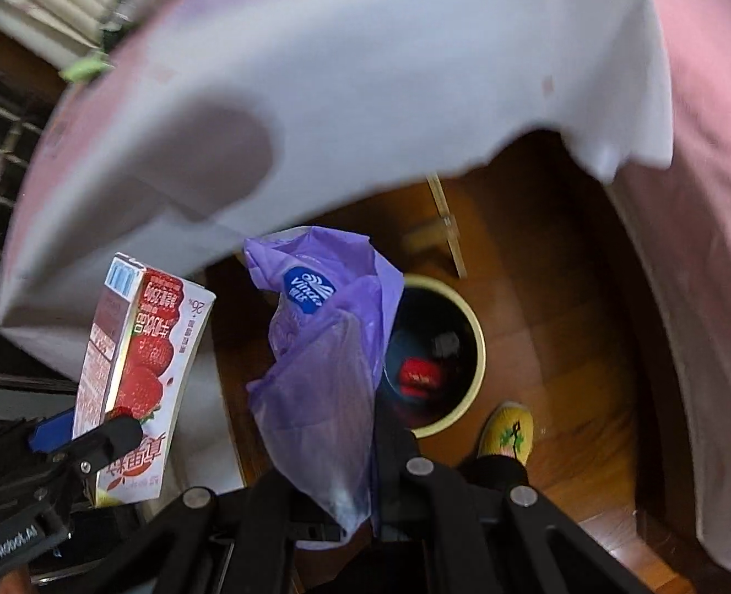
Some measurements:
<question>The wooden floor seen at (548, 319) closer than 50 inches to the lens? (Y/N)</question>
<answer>Y</answer>
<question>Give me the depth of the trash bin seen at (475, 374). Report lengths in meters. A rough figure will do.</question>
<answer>It's roughly 0.44 meters from the lens.</answer>
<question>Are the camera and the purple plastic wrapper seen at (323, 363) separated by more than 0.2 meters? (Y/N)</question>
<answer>N</answer>
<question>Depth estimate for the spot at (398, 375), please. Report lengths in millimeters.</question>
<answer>Close to 682 millimeters.</answer>
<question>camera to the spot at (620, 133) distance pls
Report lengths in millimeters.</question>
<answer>Looks like 175 millimeters.</answer>
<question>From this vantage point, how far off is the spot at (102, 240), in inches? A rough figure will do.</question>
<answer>7 inches, roughly.</answer>
